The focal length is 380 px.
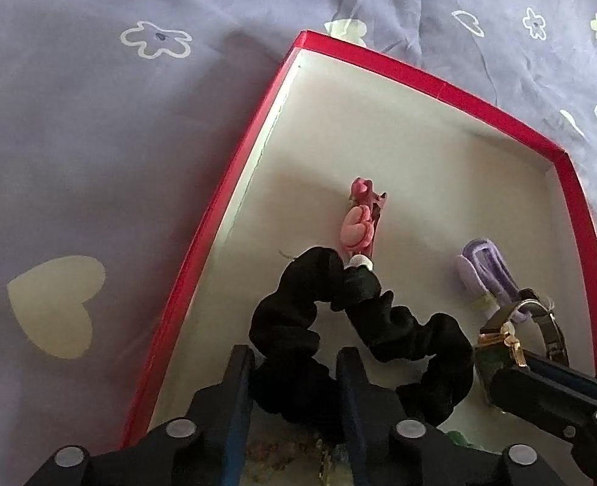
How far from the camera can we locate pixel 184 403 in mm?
111

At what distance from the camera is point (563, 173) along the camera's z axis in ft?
0.735

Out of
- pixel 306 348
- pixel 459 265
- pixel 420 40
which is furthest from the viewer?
pixel 420 40

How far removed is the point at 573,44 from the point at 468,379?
492 mm

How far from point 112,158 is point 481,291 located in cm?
17.3

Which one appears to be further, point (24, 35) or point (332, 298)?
point (24, 35)

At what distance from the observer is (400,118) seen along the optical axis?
22.1cm

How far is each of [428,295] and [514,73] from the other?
265mm

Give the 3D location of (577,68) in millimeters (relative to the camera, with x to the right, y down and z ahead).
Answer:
(369, -237, 357)

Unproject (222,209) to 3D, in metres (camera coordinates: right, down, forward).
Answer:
(-0.028, -0.012, 0.136)

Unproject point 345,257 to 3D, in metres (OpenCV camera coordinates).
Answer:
(0.020, 0.006, 0.161)

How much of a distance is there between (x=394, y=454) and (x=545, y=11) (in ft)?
1.700

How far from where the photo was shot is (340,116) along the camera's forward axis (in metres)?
0.207

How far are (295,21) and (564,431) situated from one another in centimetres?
28.2

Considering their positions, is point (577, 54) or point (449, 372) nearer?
point (449, 372)

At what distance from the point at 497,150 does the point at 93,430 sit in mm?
277

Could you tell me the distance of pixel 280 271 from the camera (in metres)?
0.150

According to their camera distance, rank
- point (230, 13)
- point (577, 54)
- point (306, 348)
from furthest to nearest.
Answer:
point (577, 54) > point (230, 13) > point (306, 348)

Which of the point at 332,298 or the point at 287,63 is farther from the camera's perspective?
the point at 287,63

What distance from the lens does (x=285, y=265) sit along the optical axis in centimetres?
15.2

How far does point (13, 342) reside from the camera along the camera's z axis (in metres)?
0.097

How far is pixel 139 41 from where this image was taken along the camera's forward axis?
6.96 inches

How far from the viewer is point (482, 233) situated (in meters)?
0.191
